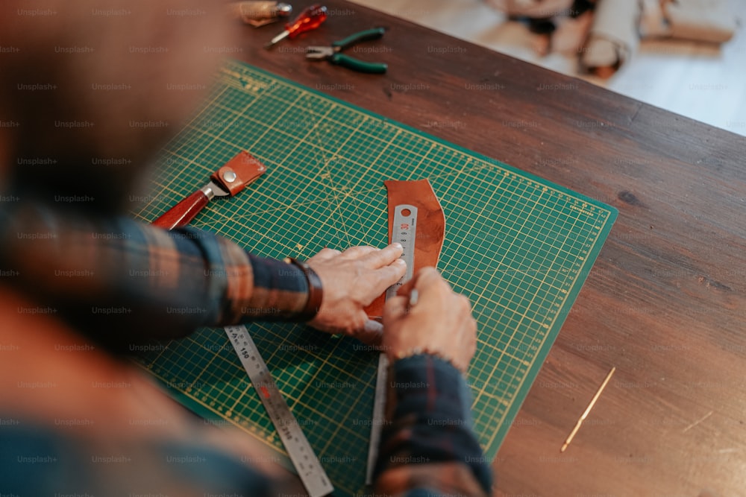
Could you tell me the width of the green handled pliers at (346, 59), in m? About 0.045 metres.
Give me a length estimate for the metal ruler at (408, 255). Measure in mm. 310 millimetres or so.
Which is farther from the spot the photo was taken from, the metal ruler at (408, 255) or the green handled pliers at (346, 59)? My answer is the green handled pliers.
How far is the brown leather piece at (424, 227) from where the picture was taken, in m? Roughly 0.808 metres.
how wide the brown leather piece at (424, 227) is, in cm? About 6.5 centimetres, judging by the image.
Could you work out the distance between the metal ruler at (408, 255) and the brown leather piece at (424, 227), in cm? roughly 4.3 centimetres
